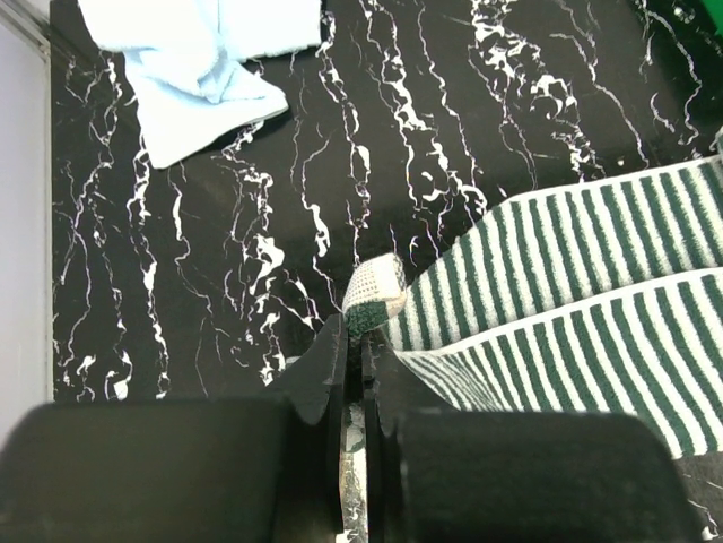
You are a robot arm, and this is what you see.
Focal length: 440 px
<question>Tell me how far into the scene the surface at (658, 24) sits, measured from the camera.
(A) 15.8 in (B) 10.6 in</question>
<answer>(A)</answer>
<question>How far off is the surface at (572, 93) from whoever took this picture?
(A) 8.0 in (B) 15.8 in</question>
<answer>(B)</answer>
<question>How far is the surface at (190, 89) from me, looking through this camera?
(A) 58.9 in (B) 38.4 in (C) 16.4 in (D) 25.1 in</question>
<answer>(C)</answer>
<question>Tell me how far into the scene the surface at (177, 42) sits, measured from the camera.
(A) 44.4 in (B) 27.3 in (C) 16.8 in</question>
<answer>(C)</answer>
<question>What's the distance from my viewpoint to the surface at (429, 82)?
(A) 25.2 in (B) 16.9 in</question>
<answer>(B)</answer>
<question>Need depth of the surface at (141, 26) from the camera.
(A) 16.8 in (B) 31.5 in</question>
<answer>(A)</answer>
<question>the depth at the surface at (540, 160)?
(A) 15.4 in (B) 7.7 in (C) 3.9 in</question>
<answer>(A)</answer>
